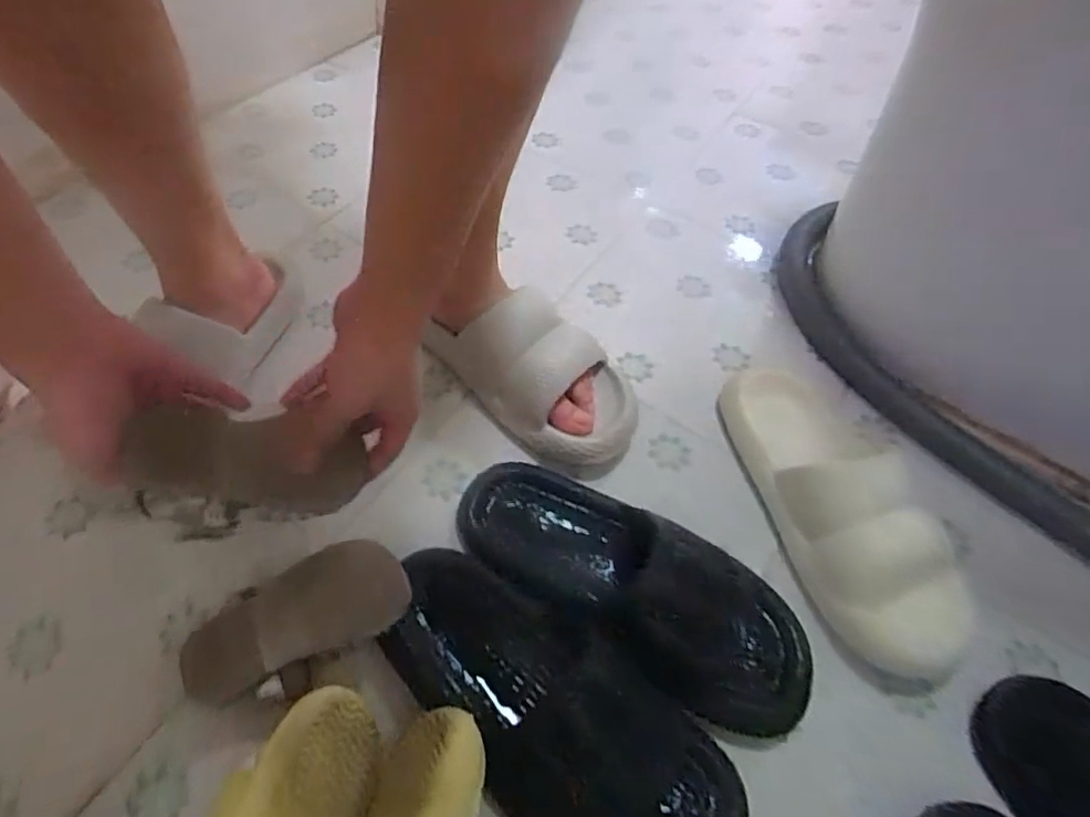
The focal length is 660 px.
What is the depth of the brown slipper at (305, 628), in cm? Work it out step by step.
Opposite edges: (180, 670), (404, 570)
Real size across the line of sight ≈ 17.5 cm
Size in pixels = √((404 - 180)² + (670 - 570)²) = 245 px
Distance from the camera = focal length × real size / size in pixels = 660 × 17.5 / 245 = 47.1 cm
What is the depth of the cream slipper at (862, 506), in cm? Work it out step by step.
Opposite edges: (754, 368), (949, 677)
Real size across the line of sight ≈ 30.2 cm
Size in pixels = √((949 - 754)² + (677 - 368)²) = 365 px
Distance from the camera = focal length × real size / size in pixels = 660 × 30.2 / 365 = 54.6 cm
